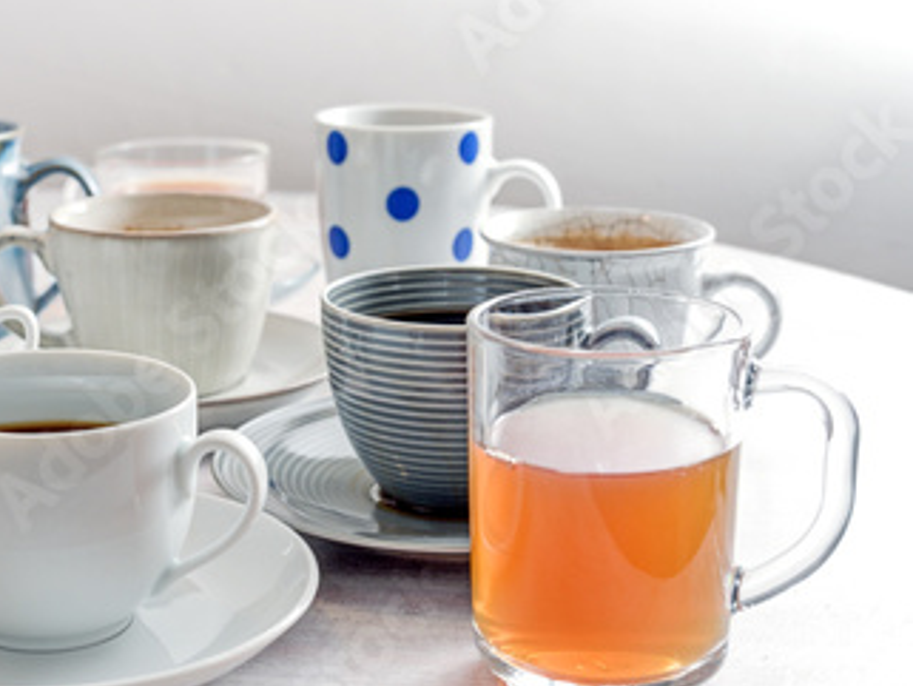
- Compared with the glass mug at x=624, y=493, is the grey saucer at x=334, y=488 closer to the camera?
= No
- What depth would a depth sensor at the camera report for the white coffee cup at x=55, y=488 in centimetres? A rough figure will do.
= 67
- Out of point x=248, y=169 and point x=240, y=291, which one is the farther away?
= point x=248, y=169
- Who's closer to the camera, the beige ceramic cup at x=624, y=254 or point x=735, y=362?
= point x=735, y=362
- How far apart are the white coffee cup at x=55, y=488 and point x=735, y=362 in real space, point to point in centimetres? A rough figure will do.
= 19
- Measure how far the beige ceramic cup at x=624, y=254 and the glass mug at x=624, y=493 are from each other. Answer in centimetres. A rough figure will do.
= 17
- distance from camera to point x=763, y=471 in centimetres? A rough figure will do.
= 85
